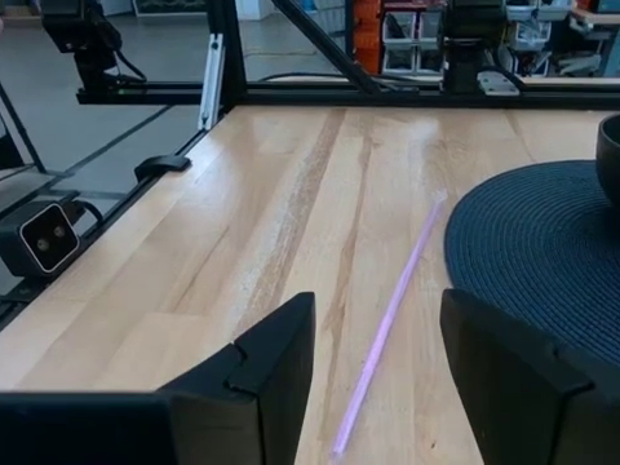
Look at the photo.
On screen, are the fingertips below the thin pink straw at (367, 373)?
no
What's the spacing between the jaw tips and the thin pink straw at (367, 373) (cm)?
~15.5 centimeters
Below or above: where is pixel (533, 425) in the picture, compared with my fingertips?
below
